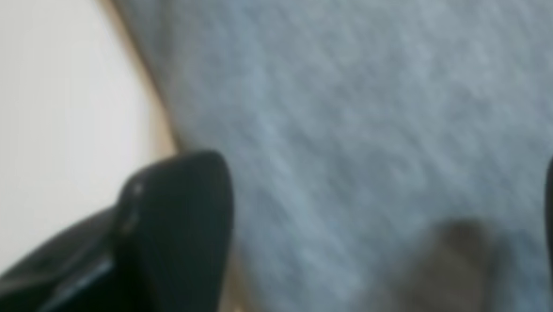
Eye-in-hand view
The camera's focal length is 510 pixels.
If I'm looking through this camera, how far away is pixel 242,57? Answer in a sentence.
It's 15.4 centimeters away.

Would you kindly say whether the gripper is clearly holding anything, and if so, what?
Nothing clearly held

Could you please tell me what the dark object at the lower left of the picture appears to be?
A black gripper finger

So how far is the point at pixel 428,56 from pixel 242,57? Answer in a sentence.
They're about 5.7 centimeters apart.

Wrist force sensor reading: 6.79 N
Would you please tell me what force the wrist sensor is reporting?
The wrist force sensor is reporting 6.79 N.

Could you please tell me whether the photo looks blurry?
Yes, the photo looks quite blurry.

